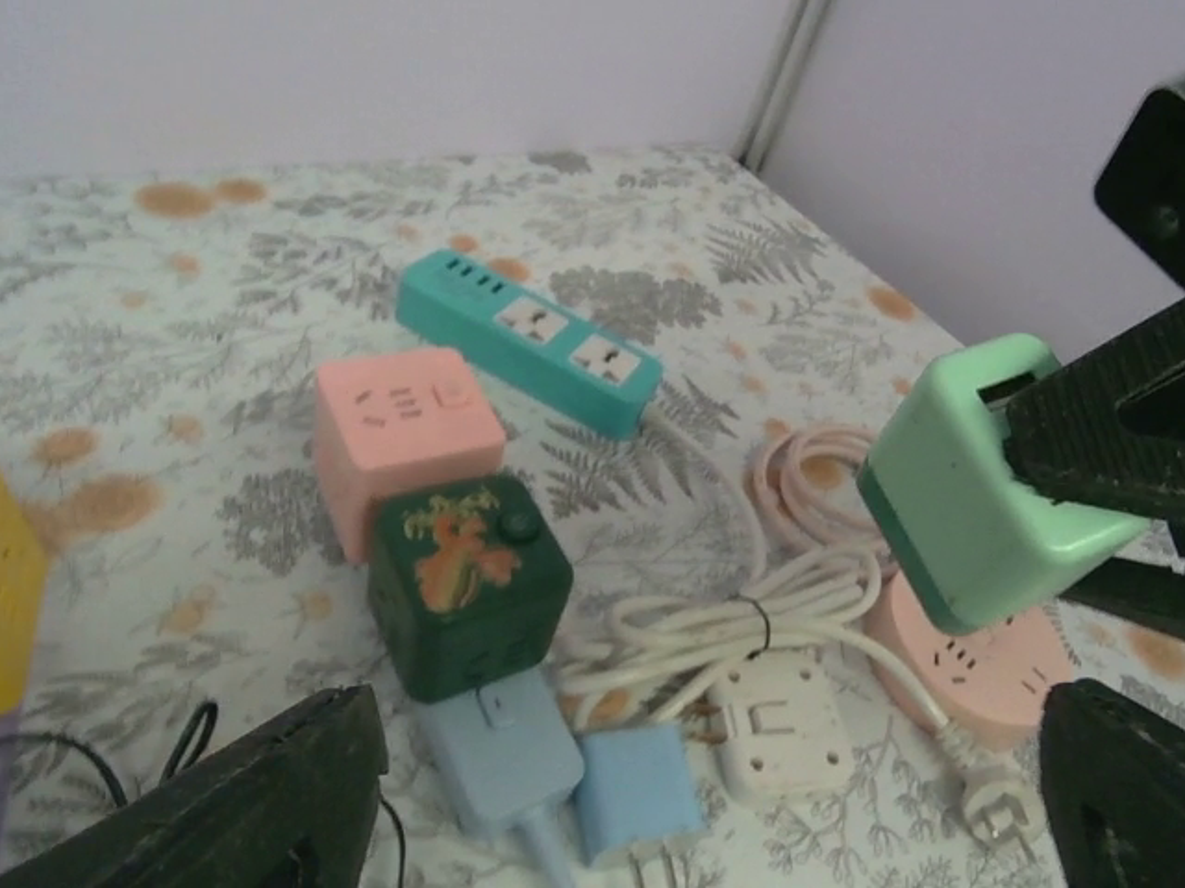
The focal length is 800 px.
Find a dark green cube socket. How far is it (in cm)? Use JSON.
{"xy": [473, 572], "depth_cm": 26.7}
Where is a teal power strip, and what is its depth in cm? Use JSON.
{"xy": [467, 309], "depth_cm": 45.4}
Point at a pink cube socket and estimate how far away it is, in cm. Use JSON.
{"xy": [408, 430], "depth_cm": 30.3}
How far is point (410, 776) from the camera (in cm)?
29.8
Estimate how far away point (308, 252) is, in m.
0.49
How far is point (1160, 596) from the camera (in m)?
0.17
